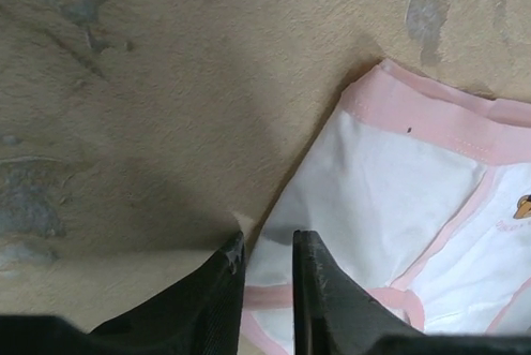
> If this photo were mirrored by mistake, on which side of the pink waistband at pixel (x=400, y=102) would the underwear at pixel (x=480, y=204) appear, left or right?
left
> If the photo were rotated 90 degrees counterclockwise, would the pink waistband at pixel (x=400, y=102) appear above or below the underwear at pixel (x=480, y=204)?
below
